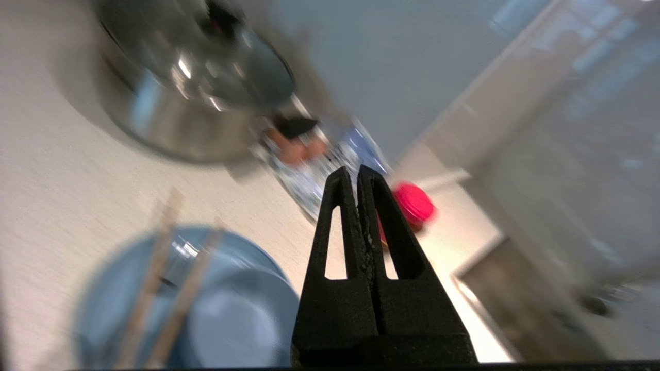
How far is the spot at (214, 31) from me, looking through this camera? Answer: 50.3 cm
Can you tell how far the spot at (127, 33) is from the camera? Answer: 41.0 cm
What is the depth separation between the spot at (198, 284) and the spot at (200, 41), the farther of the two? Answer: 15.2 cm
